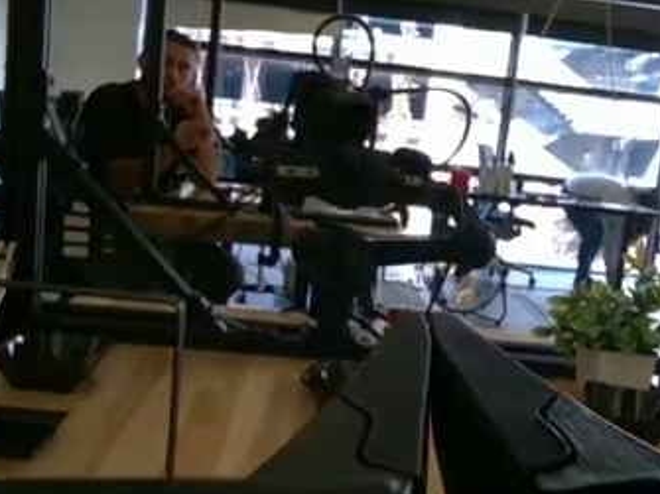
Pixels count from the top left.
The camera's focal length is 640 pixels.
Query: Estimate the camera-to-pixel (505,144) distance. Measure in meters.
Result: 4.47 metres
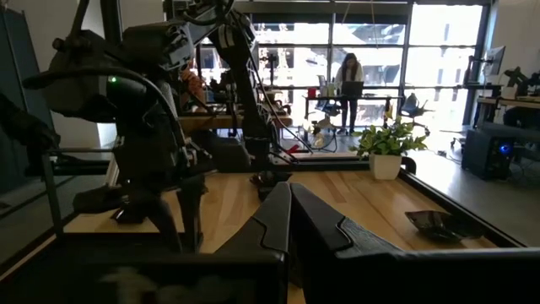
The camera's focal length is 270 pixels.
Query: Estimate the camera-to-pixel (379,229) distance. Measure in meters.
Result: 0.48 metres
